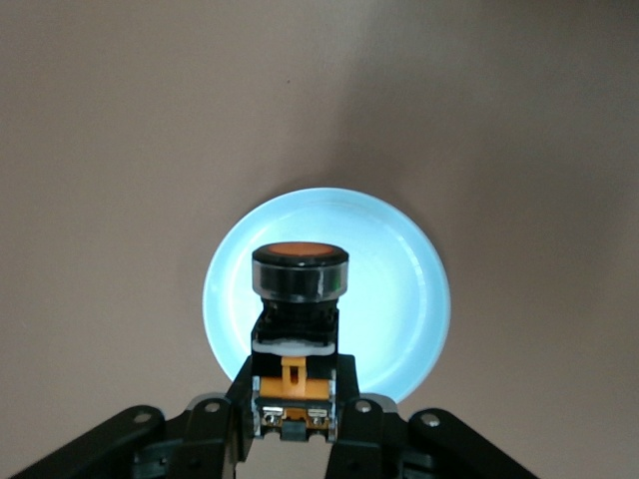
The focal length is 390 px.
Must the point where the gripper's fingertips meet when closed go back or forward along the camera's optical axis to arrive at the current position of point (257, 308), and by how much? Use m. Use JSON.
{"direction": "forward", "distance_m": 0.133}

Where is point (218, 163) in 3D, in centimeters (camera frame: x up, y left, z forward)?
(6.1, 7.9, 29.2)

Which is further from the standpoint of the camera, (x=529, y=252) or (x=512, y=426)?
(x=512, y=426)

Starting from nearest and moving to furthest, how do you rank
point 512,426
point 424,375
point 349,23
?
point 349,23, point 424,375, point 512,426

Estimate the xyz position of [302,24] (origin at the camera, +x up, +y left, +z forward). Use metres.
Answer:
(0.157, 0.015, 0.276)

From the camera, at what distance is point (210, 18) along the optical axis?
0.908 ft

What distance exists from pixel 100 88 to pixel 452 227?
11.19 inches

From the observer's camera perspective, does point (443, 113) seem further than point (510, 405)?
No

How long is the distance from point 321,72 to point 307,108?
2.8cm

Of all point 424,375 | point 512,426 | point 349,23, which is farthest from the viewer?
point 512,426

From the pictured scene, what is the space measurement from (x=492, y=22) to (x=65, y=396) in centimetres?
44.6

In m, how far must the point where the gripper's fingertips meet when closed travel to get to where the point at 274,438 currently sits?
0.189

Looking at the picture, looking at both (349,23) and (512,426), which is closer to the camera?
(349,23)

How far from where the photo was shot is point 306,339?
0.125 meters

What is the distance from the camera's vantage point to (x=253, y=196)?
0.295m

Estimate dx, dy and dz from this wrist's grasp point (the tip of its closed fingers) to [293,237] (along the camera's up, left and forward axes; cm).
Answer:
(6.7, 1.2, 12.4)

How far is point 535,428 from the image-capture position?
0.316 m

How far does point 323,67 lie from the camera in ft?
0.917

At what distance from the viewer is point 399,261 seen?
0.291 meters

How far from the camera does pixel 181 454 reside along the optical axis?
0.089 m

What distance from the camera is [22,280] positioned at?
310 millimetres

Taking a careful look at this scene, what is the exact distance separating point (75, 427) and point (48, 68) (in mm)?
291

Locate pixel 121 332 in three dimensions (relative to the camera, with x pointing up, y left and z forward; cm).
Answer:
(-7.3, 16.4, 31.4)

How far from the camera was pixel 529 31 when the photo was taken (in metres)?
0.272

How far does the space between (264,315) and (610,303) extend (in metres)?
0.298

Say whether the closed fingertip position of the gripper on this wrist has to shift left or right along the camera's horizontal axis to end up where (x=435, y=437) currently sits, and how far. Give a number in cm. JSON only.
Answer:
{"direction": "right", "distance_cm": 4.0}

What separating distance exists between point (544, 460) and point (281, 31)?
1.311 ft
